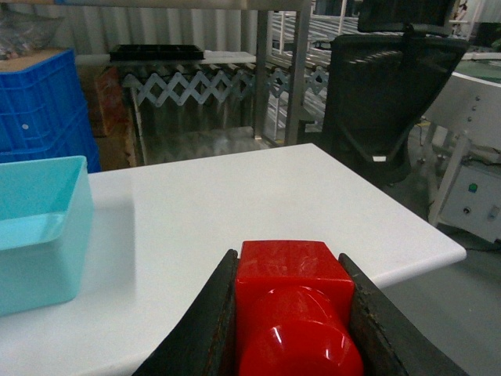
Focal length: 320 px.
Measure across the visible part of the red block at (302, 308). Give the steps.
Real span ≈ 3.0 cm
Edges: (236, 308), (350, 308)
Span in pixels = 350 - 236 = 114 px
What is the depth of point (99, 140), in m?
1.113
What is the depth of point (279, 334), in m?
0.067
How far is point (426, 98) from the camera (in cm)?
122.7
